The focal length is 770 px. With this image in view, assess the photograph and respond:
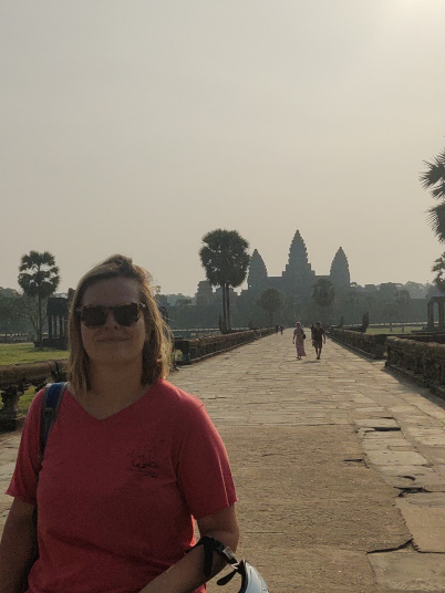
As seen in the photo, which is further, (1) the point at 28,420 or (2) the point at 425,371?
(2) the point at 425,371

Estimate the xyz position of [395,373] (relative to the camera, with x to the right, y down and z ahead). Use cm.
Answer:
(453, 203, 1997)

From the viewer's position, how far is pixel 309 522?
5.26 m

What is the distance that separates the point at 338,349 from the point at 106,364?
123ft

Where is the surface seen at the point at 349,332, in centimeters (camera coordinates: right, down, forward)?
(727, 211, 4401)

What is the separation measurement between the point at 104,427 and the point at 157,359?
28cm

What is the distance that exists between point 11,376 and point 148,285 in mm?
8345

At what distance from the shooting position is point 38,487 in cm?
182

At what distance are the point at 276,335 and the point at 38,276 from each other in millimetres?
24200

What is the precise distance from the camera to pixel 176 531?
172 centimetres

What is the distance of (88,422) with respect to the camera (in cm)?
180

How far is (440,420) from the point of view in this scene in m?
10.4

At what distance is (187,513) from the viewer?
5.78 feet

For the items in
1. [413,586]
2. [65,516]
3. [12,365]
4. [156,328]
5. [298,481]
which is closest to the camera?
[65,516]

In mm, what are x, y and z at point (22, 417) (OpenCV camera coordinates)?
(-2741, 1670, 10423)

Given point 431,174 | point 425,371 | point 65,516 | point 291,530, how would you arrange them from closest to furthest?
point 65,516, point 291,530, point 425,371, point 431,174

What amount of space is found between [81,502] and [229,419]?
30.4 ft

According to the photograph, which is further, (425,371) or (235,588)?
(425,371)

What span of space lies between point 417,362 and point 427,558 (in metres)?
13.8

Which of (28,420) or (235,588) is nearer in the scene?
(28,420)

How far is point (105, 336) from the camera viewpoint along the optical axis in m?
1.91

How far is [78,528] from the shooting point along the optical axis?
1692 millimetres

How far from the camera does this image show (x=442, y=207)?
29.4 m
